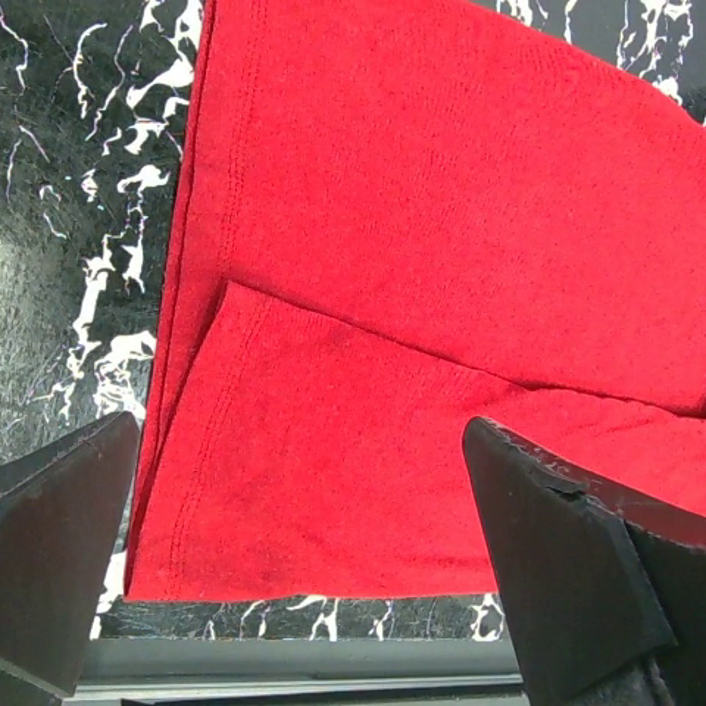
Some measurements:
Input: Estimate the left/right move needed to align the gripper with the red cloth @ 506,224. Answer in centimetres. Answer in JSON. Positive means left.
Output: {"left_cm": -11.6}
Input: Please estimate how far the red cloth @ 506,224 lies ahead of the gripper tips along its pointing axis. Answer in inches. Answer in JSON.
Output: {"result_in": 7.6}
